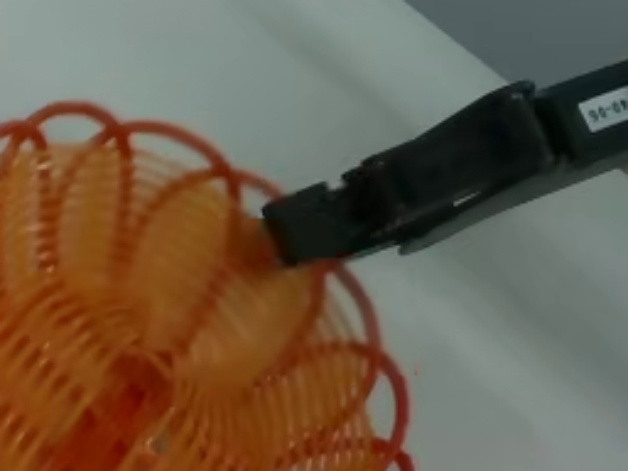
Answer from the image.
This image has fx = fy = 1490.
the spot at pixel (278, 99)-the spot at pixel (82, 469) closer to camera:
spot at pixel (82, 469)
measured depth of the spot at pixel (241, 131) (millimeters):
594
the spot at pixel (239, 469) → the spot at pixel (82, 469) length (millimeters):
42
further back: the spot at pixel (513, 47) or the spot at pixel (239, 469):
spot at pixel (513, 47)
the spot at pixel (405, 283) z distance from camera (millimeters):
577
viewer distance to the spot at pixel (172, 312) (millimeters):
397
